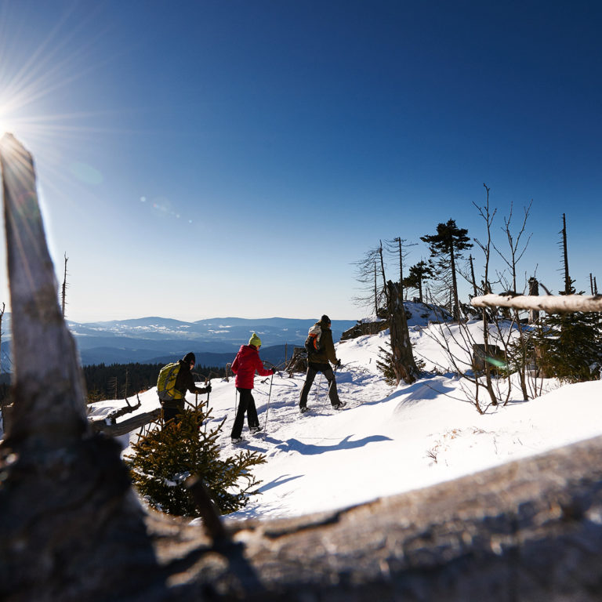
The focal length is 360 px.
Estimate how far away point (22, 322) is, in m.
1.564
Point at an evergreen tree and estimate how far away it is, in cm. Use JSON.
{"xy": [190, 460], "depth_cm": 382.8}
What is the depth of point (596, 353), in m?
5.496
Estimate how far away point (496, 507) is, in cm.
140.2
